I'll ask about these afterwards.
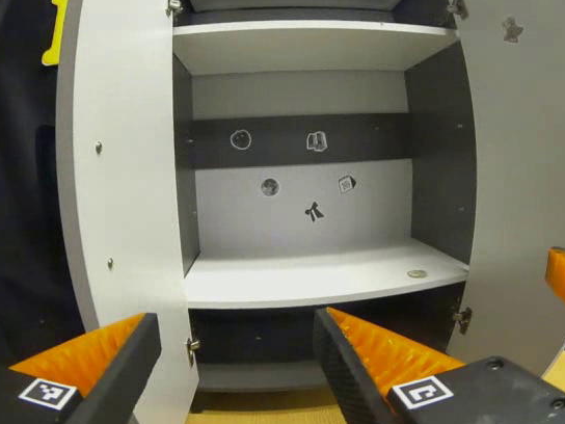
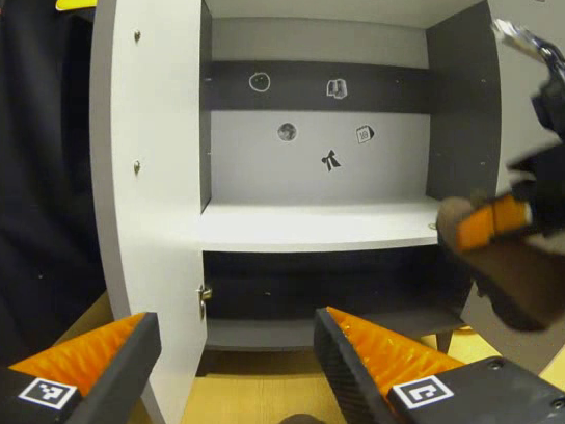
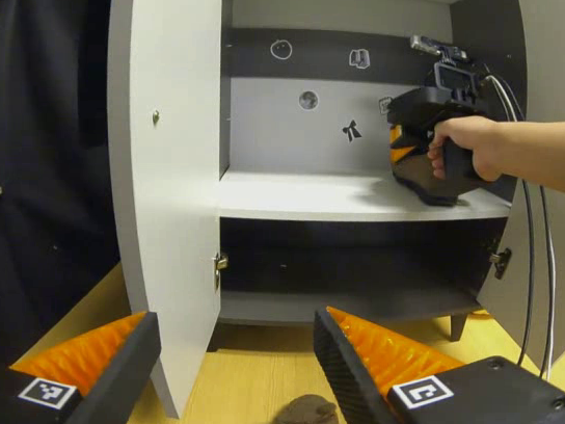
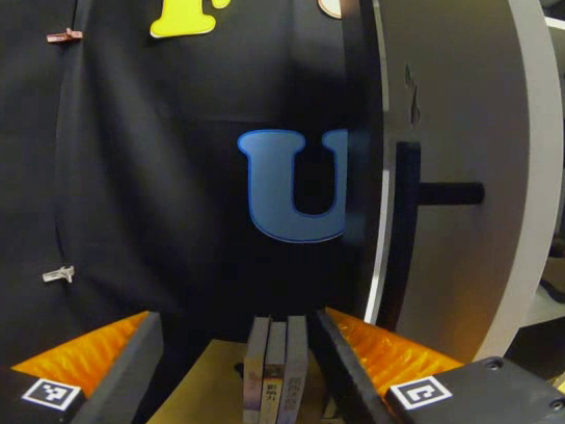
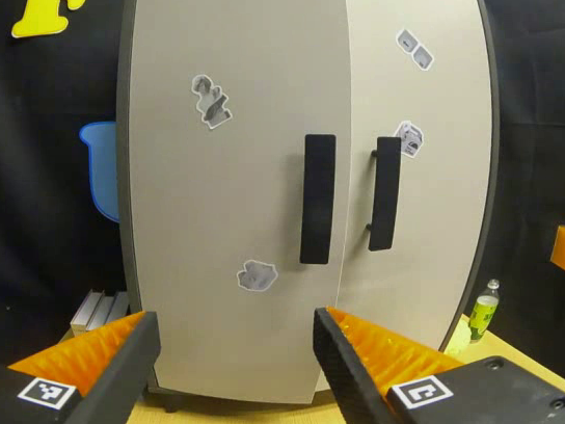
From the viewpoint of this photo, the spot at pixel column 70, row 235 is eight hundred sixty-one millimetres away.
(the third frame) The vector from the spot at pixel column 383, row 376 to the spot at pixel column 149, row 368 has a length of ninety-nine millimetres.
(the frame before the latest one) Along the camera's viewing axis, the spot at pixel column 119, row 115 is seven hundred seventy-eight millimetres out.
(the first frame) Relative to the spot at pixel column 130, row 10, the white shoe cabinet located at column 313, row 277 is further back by three hundred fifteen millimetres.
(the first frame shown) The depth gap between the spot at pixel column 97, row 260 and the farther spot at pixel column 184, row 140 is three hundred sixty-seven millimetres.
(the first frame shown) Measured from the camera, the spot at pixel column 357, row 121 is seven hundred seventeen millimetres away.
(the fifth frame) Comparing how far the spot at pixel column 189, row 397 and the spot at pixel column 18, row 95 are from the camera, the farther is the spot at pixel column 18, row 95.
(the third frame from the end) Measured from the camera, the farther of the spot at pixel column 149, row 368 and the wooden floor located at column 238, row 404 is the wooden floor located at column 238, row 404.
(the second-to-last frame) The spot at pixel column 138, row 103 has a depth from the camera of seven hundred ninety-three millimetres.
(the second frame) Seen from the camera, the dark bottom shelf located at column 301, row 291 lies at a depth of six hundred fifty-eight millimetres.
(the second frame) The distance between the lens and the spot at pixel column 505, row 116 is four hundred thirteen millimetres.
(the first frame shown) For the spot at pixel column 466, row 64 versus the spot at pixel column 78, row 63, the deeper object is the spot at pixel column 466, row 64.
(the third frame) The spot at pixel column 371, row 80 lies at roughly six hundred thirty-eight millimetres from the camera.
